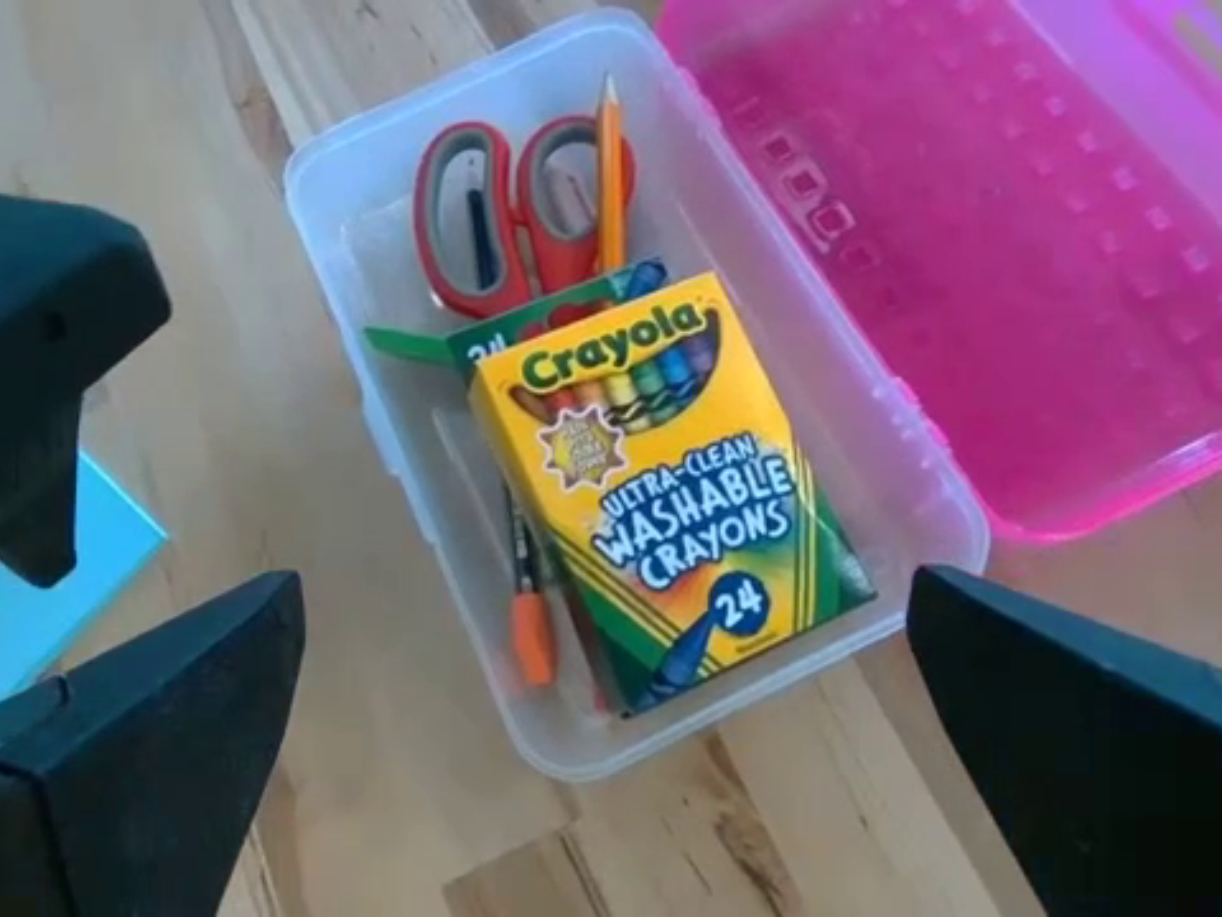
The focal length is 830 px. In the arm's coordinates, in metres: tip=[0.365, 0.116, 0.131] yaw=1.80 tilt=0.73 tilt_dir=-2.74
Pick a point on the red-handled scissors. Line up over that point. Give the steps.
Red-handled scissors: pixel (561, 243)
Where the gripper would land: (641, 679)
Error right in the picture ~ -0.019 m
Error up in the picture ~ 0.137 m
Picture right, in the arm's axes = (cos(yaw), sin(yaw)) = (cos(1.80), sin(1.80)) = (-0.227, 0.974)
Picture up, in the arm's axes = (-sin(yaw), cos(yaw)) = (-0.974, -0.227)
Move = error right * picture right + error up * picture up = -0.019 * (-0.227, 0.974) + 0.137 * (-0.974, -0.227) = (-0.129, -0.050) m
Goal = tip + move = (0.365, 0.116) + (-0.129, -0.050) = (0.236, 0.066) m
Distance to move = sqrt((-0.129)**2 + (-0.050)**2) = 0.138 m
Lined up before the move (within 0.02 m)? 0.138 >= 0.02, so no
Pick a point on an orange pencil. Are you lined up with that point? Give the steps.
Orange pencil: pixel (612, 179)
Where the gripper would land: (641, 679)
Error right in the picture ~ -0.003 m
Error up in the picture ~ 0.156 m
Picture right, in the arm's axes = (cos(yaw), sin(yaw)) = (cos(1.80), sin(1.80)) = (-0.227, 0.974)
Picture up, in the arm's axes = (-sin(yaw), cos(yaw)) = (-0.974, -0.227)
Move = error right * picture right + error up * picture up = -0.003 * (-0.227, 0.974) + 0.156 * (-0.974, -0.227) = (-0.151, -0.038) m
Goal = tip + move = (0.365, 0.116) + (-0.151, -0.038) = (0.214, 0.078) m
Distance to move = sqrt((-0.151)**2 + (-0.038)**2) = 0.156 m
Lined up (within 0.02 m)? 0.156 >= 0.02, so no
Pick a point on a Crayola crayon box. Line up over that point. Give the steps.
Crayola crayon box: pixel (630, 411)
Where the gripper would land: (641, 679)
Error right in the picture ~ 0.001 m
Error up in the picture ~ 0.065 m
Picture right, in the arm's axes = (cos(yaw), sin(yaw)) = (cos(1.80), sin(1.80)) = (-0.227, 0.974)
Picture up, in the arm's axes = (-sin(yaw), cos(yaw)) = (-0.974, -0.227)
Move = error right * picture right + error up * picture up = 0.001 * (-0.227, 0.974) + 0.065 * (-0.974, -0.227) = (-0.064, -0.014) m
Goal = tip + move = (0.365, 0.116) + (-0.064, -0.014) = (0.301, 0.102) m
Distance to move = sqrt((-0.064)**2 + (-0.014)**2) = 0.066 m
Lined up before the move (within 0.02 m)? 0.066 >= 0.02, so no
